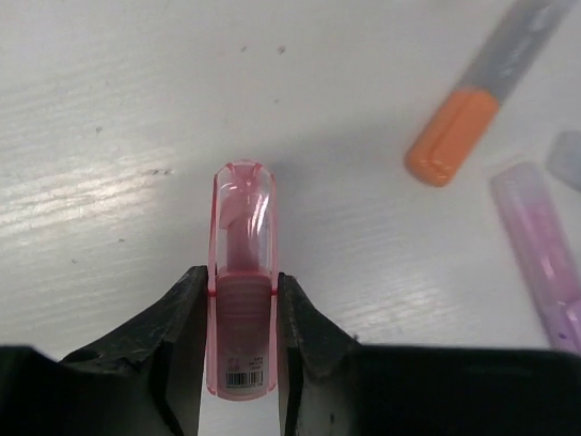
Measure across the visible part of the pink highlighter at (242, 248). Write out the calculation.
Actual span ≈ 8.1 cm
Endpoints: (241, 400), (243, 160)
Span in pixels = sqrt((243 - 241)^2 + (400 - 160)^2) = 240 px
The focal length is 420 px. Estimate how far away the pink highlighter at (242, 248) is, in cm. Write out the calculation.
Distance = focal length * actual span / span in pixels = 420 * 8.1 / 240 = 14.2 cm
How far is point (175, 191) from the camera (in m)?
0.18
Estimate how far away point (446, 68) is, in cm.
20.2
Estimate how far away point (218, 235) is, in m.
0.13
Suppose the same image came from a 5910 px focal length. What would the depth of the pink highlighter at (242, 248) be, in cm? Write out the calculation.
Distance = focal length * actual span / span in pixels = 5910 * 8.1 / 240 = 199.5 cm
